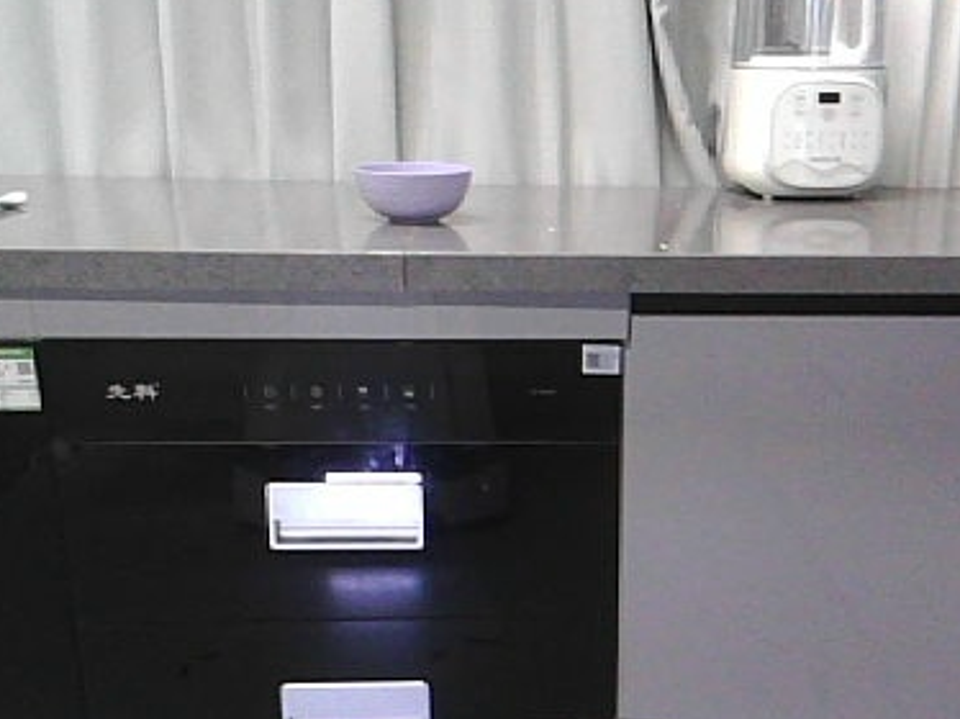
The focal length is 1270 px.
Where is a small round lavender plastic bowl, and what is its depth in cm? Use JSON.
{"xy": [401, 191], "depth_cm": 139.0}
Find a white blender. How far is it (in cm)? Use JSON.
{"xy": [799, 134], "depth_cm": 164.1}
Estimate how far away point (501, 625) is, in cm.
140.8
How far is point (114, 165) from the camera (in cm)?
182.8
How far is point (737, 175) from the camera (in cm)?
172.9
